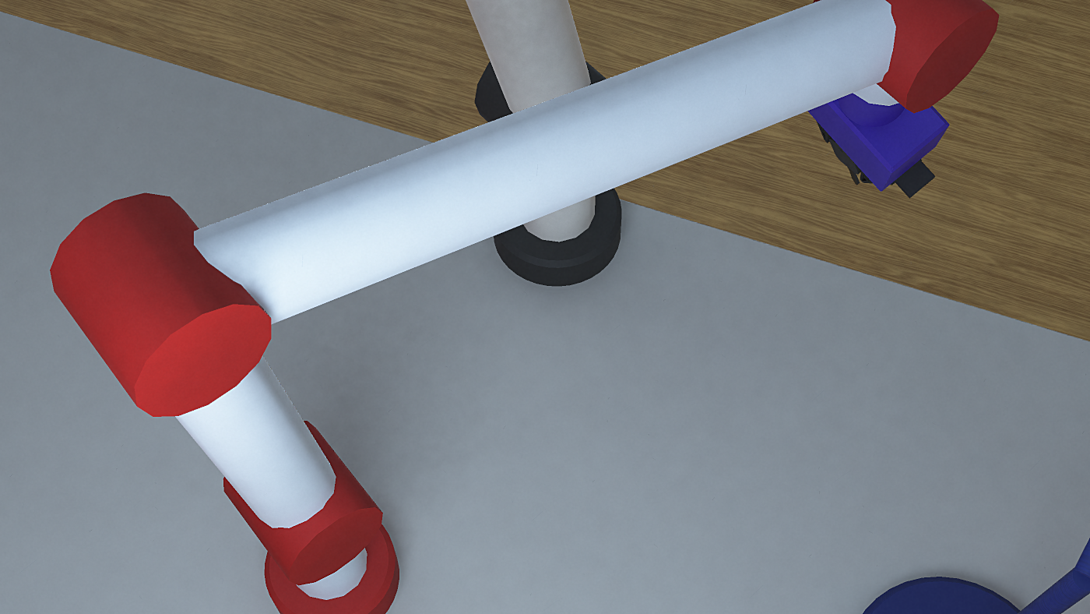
| the key located at (845,160) depth estimate | 102.9 centimeters. |
| pixel (578,16) z distance from camera | 215.9 centimeters. |
| farther of pixel (958,376) and pixel (181,225) | Pixel (958,376). |
| measured depth of pixel (240,128) | 116.0 centimeters. |
| straight-line distance pixel (578,16) to the key located at (845,160) | 119.2 centimeters. |
| 3D dist pixel (958,376) to pixel (240,128) | 60.4 centimeters. |
| 3D distance between pixel (622,322) and pixel (1029,468) | 31.1 centimeters. |
| pixel (535,387) observed depth | 103.5 centimeters. |
